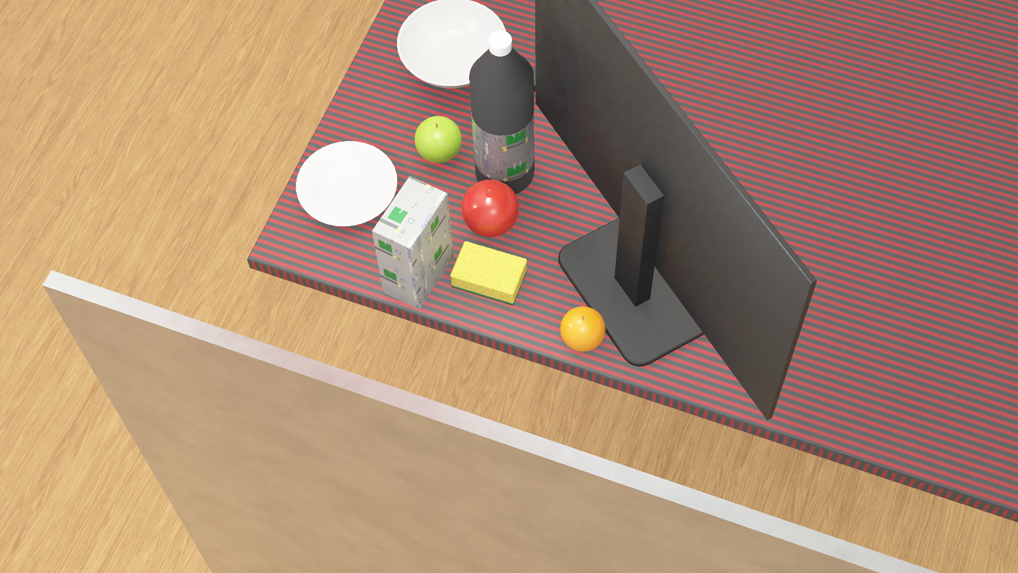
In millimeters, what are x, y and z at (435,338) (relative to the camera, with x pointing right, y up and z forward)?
(-152, -107, 3114)

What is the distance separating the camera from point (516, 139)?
6.927ft

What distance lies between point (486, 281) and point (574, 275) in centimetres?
12.8

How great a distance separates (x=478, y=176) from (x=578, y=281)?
0.226m

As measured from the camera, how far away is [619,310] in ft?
6.962

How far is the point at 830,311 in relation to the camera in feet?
6.978

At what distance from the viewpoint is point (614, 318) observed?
211.6 cm

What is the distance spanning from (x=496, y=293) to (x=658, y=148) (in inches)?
15.30

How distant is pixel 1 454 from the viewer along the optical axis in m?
3.005

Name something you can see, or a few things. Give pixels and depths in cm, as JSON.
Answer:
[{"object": "box", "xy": [414, 242], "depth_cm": 199.6}, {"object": "bottle", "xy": [503, 114], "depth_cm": 205.1}]

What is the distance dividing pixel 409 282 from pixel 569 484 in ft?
1.901

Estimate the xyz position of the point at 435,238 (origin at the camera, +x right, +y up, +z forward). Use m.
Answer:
(-0.101, 0.066, 2.067)

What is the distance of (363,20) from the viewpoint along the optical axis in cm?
352.2

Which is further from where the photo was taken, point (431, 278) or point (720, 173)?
point (431, 278)

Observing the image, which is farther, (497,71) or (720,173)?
(497,71)

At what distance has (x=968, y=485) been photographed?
199.7 cm

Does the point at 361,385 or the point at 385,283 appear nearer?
the point at 361,385

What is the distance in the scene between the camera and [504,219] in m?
2.143
